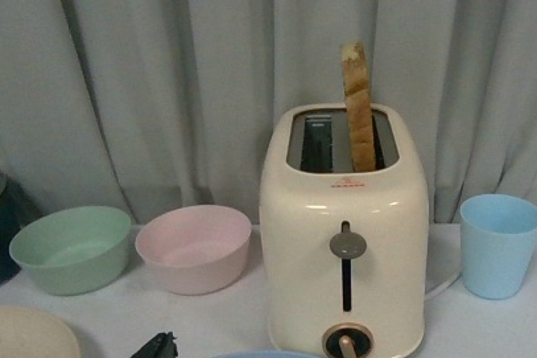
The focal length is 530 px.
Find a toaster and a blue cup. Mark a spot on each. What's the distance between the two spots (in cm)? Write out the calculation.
Toaster: pixel (345, 231), depth ≈ 35.0 cm
Blue cup: pixel (488, 263), depth ≈ 48.2 cm
Difference in the image plane ≈ 14.0 cm
Depth difference = 48.2 − 35.0 = 13.2 cm
Total distance = √(difference in the image plane² + depth difference²) = √(14.0² + 13.2²) = 19.2 cm
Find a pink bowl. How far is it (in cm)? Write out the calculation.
Location: (191, 247)
Edges: (136, 249), (247, 249)
Span in pixels = 247 − 136 = 111 px
Real span ≈ 11.1 cm
Distance from the camera = focal length × real span ÷ span in pixels = 530 × 11.1 ÷ 111 = 53.0 cm
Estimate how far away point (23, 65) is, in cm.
50.1
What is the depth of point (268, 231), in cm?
38.2
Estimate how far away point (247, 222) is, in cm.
56.2
